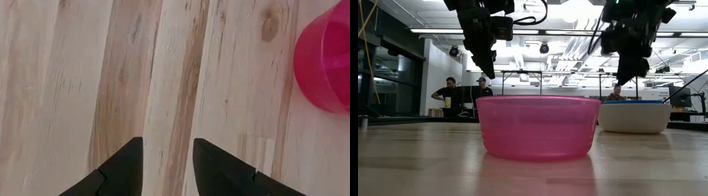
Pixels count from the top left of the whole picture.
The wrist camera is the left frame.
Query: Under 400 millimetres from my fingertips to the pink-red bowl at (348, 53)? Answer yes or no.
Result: Yes
